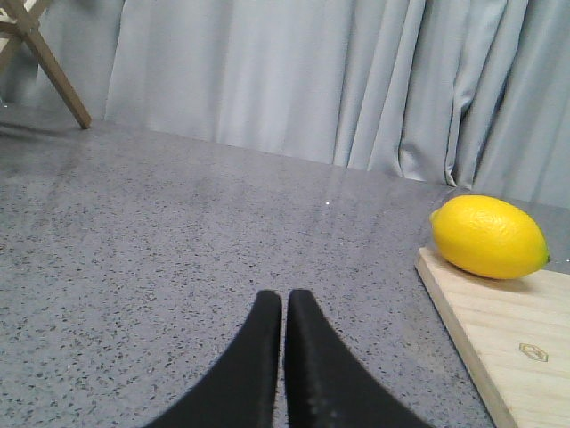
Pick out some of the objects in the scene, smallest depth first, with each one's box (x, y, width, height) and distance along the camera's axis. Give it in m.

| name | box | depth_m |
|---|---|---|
| wooden cutting board | [416, 248, 154, 180] | 0.288 |
| yellow lemon | [430, 195, 119, 84] | 0.338 |
| wooden rack | [0, 0, 91, 129] | 0.452 |
| white curtain | [1, 0, 569, 207] | 0.654 |

